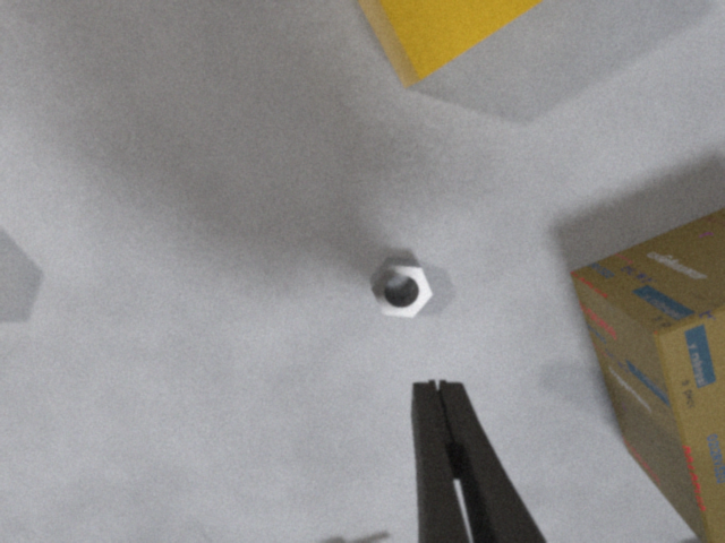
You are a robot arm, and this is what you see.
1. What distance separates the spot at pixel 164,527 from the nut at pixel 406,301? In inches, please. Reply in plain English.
Roughly 5.4 inches in a straight line.
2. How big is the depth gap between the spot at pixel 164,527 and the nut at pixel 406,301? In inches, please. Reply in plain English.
Looks like 1.4 inches.
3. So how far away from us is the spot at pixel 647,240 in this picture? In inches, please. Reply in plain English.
Close to 5.2 inches.
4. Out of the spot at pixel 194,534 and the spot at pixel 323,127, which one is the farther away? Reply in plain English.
Farther: the spot at pixel 194,534
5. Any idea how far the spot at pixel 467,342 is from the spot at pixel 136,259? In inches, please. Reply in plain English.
It's about 4.3 inches.
